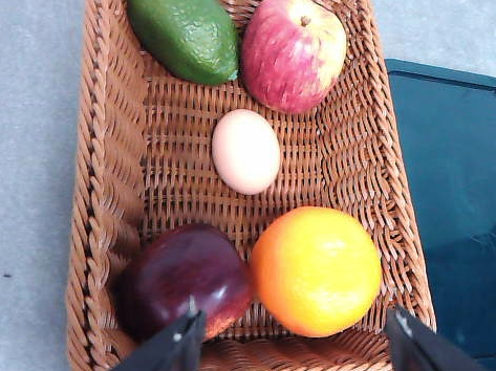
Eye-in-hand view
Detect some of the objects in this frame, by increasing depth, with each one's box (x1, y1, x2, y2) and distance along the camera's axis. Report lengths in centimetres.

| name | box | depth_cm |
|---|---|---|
| dark purple fruit | [114, 224, 253, 341] | 23.6 |
| orange fruit | [251, 206, 382, 337] | 25.6 |

